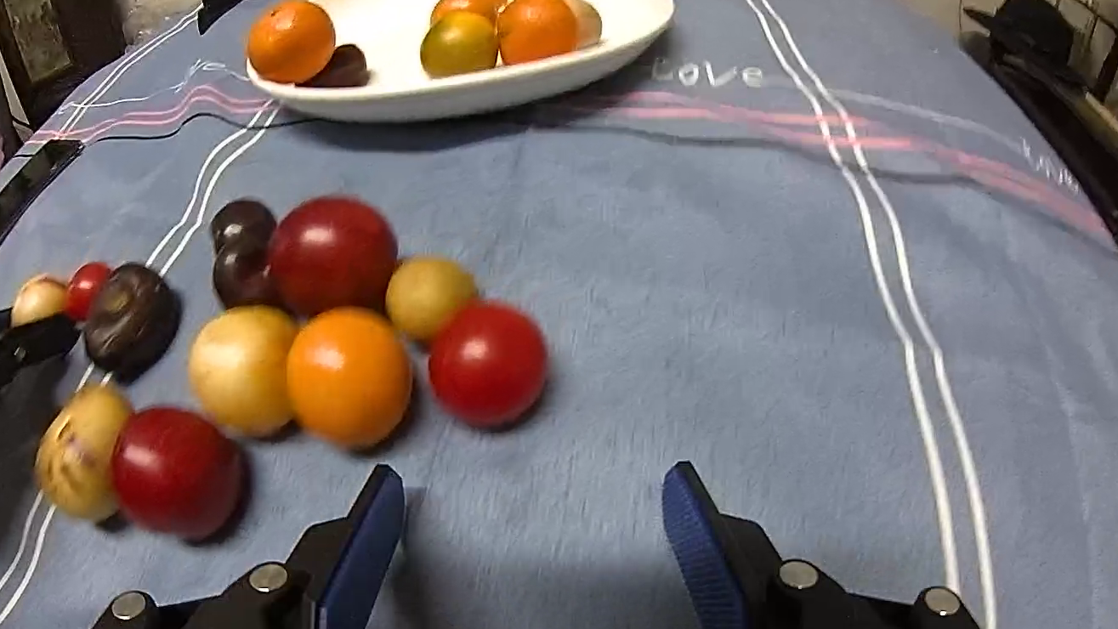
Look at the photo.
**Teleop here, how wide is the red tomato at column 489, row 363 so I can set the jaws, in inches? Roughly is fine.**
It measures about 1 in.

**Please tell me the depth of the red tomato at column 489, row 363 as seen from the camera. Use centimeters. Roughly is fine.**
About 13 cm.

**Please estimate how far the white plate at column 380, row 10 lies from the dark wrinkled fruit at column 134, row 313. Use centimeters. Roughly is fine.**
Approximately 29 cm.

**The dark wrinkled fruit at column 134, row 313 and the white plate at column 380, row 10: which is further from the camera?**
The white plate is further.

